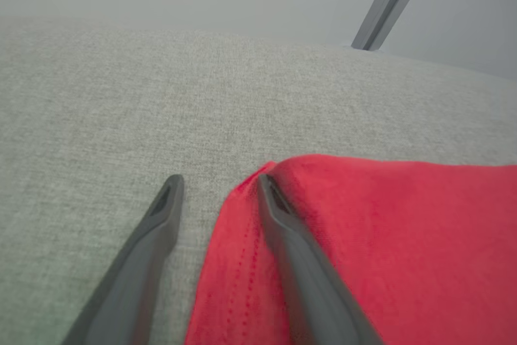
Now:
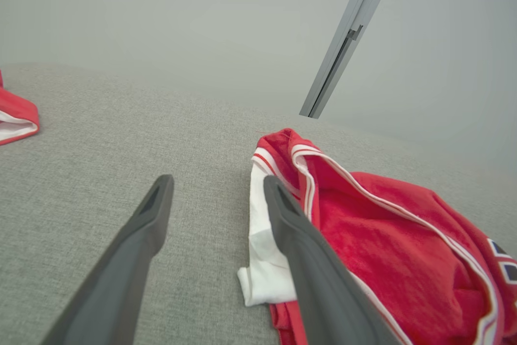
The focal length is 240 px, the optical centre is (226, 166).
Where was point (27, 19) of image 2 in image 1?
out of view
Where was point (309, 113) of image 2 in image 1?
[366, 42]
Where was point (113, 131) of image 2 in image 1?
out of view
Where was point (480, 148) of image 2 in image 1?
out of view
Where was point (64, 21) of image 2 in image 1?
out of view
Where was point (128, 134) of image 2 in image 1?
[22, 200]
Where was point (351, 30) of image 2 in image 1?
out of view
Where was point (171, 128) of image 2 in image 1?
[138, 155]
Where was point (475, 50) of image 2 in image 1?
out of view
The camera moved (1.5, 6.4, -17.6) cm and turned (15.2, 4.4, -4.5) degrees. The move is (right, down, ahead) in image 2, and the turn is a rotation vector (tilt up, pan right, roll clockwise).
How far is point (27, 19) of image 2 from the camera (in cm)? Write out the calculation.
Same point in image 1: out of view, so can't triangulate
Estimated depth ≈ 63.0 cm
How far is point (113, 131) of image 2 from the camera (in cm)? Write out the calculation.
Same point in image 1: out of view, so can't triangulate
Estimated depth ≈ 25.6 cm
